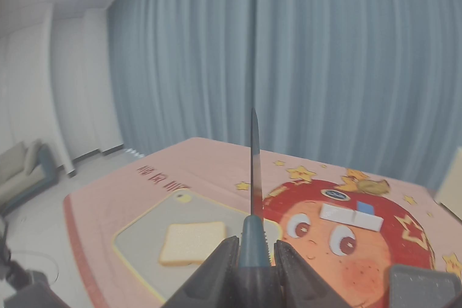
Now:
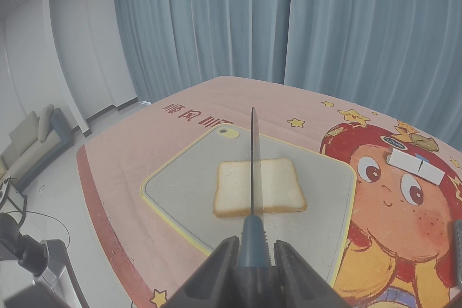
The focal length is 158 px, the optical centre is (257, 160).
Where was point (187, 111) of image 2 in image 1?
[156, 175]
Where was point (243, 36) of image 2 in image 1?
[218, 96]
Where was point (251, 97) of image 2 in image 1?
[211, 161]
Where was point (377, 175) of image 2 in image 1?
[305, 230]
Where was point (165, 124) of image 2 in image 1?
[136, 186]
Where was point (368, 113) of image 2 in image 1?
[317, 167]
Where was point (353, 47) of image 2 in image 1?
[313, 102]
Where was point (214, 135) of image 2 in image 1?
[172, 199]
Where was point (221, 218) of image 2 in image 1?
[165, 266]
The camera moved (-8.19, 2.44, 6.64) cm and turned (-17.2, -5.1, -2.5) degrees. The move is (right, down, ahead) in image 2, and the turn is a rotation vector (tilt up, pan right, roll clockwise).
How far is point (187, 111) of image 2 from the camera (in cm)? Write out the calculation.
In image 1: (156, 175)
Lens distortion: too large to triangulate
Depth ~ 36.1 cm
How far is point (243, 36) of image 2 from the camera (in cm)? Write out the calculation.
In image 1: (218, 96)
Lens distortion: too large to triangulate
Depth ~ 91.6 cm
